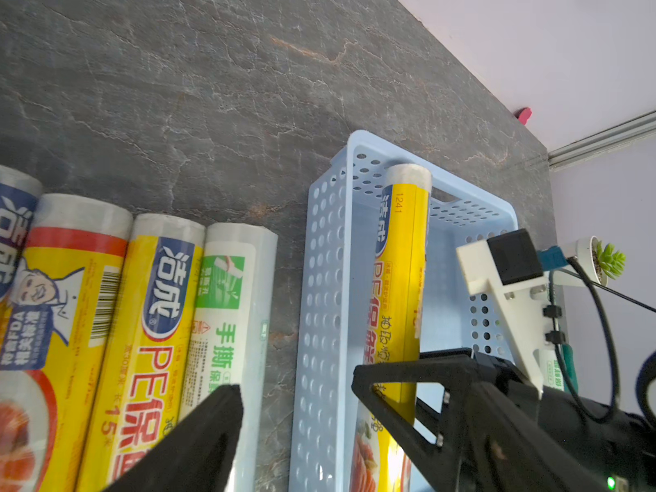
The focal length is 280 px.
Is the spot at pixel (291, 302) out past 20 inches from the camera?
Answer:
No
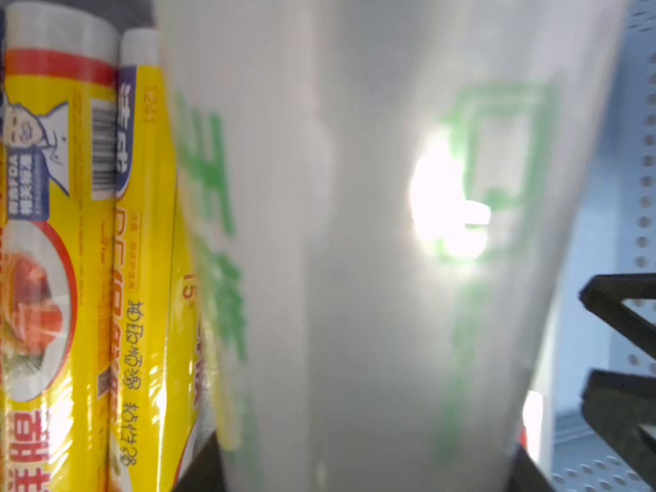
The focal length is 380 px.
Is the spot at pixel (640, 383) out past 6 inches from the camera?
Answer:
No
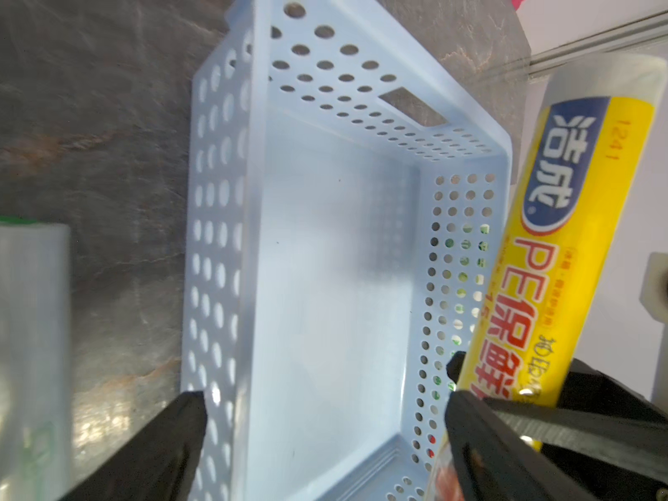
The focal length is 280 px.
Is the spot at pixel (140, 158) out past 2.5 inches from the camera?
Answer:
Yes
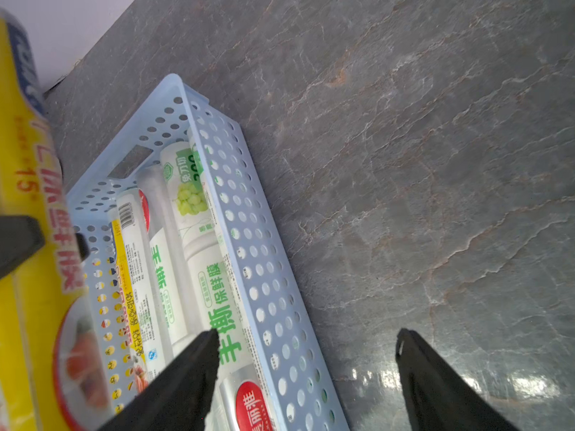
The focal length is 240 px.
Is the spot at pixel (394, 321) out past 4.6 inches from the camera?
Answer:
Yes
